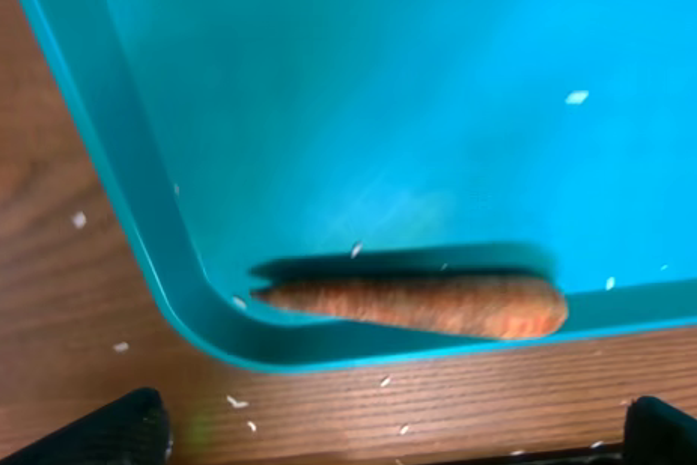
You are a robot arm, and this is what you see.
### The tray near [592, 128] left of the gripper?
No.

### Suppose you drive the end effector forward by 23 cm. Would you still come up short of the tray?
No.

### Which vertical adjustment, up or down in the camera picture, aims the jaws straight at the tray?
Up.

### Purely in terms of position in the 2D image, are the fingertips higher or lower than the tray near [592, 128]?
Lower.

